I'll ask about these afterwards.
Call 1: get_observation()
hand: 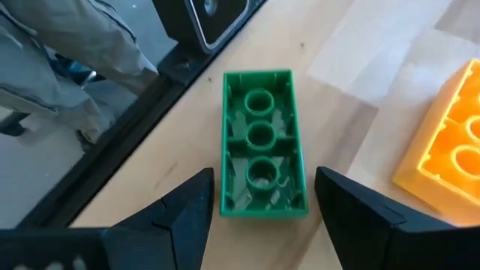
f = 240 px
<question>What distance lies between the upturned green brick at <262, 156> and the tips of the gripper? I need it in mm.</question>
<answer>About 11 millimetres from the upturned green brick at <262, 156>.</answer>
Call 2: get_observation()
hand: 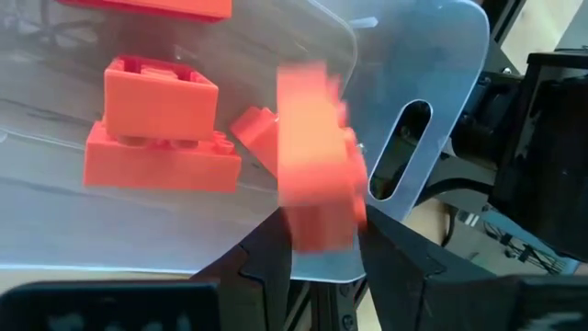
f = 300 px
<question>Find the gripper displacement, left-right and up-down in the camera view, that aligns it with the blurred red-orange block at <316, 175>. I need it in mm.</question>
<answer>That's 5 millimetres left and 21 millimetres up.</answer>
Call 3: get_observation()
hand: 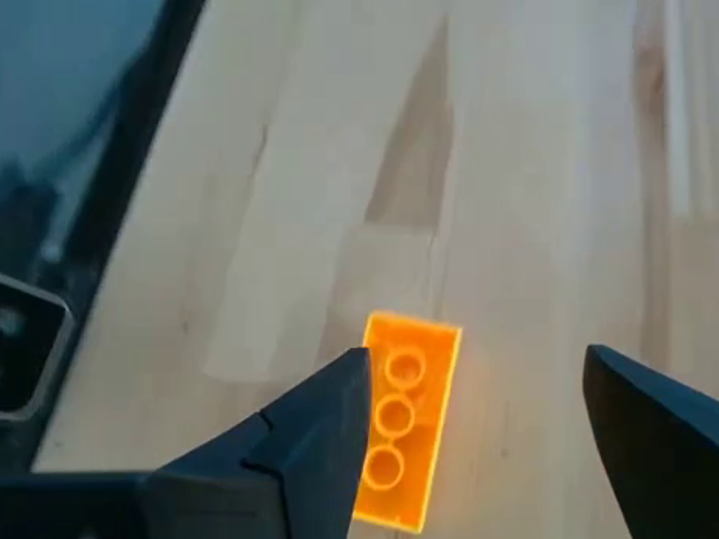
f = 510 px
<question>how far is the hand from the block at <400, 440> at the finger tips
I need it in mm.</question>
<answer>About 64 millimetres from the block at <400, 440>.</answer>
